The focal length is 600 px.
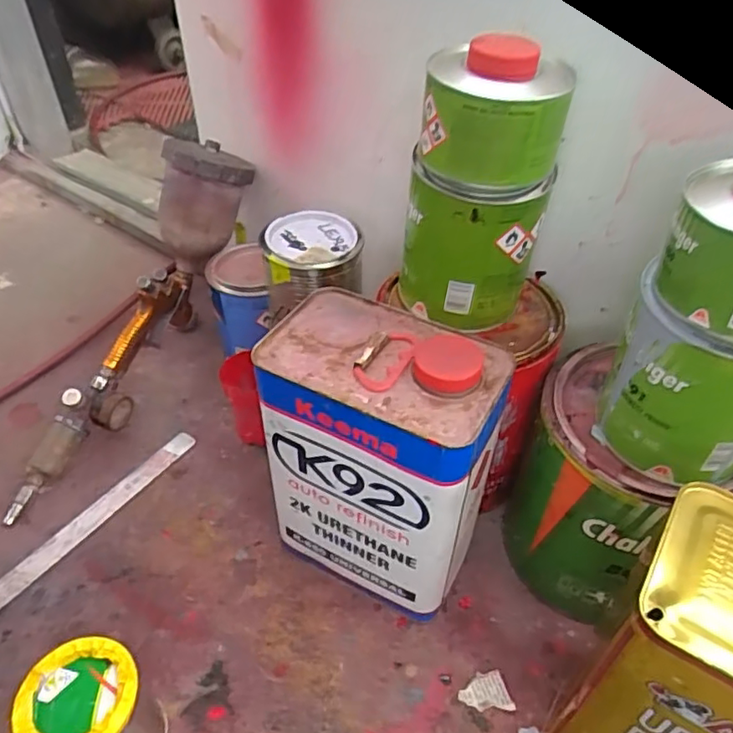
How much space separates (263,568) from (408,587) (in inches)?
5.97

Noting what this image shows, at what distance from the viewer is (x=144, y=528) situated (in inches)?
23.55

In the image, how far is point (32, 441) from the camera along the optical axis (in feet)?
2.234

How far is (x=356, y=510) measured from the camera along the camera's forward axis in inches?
18.10

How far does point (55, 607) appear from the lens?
54.0 centimetres

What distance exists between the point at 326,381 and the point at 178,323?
0.458 metres

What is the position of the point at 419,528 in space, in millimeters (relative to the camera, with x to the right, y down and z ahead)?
(38, 117, 431)

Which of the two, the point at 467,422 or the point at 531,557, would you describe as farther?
the point at 531,557

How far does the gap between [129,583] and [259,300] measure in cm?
31.4

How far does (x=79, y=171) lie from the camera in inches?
44.26

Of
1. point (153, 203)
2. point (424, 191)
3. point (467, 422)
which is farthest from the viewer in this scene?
point (153, 203)

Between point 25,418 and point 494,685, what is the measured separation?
0.586 m

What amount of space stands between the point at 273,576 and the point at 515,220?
0.385 meters

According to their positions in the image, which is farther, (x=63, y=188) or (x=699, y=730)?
(x=63, y=188)

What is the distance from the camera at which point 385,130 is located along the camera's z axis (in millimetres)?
569

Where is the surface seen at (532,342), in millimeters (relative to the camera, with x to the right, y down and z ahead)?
(139, -20, 501)

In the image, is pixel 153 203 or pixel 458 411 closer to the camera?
pixel 458 411

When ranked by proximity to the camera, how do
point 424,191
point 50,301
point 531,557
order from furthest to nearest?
point 50,301 → point 531,557 → point 424,191

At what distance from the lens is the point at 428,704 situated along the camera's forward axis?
486 millimetres

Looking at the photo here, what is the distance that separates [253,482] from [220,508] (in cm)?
4.3

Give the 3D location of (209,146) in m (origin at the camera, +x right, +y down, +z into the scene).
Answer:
(-0.187, -0.262, 0.713)

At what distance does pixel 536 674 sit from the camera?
20.04 inches

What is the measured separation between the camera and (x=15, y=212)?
3.637 ft
